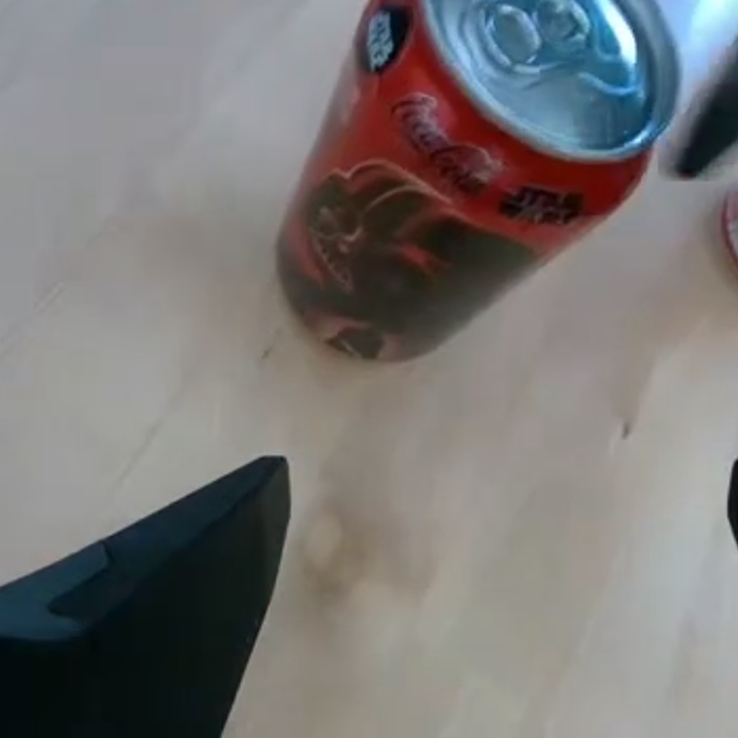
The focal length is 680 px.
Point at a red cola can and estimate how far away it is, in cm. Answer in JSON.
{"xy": [507, 98], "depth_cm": 11.6}
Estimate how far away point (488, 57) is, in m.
0.12
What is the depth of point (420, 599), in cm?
20.9
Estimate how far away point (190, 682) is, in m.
0.07
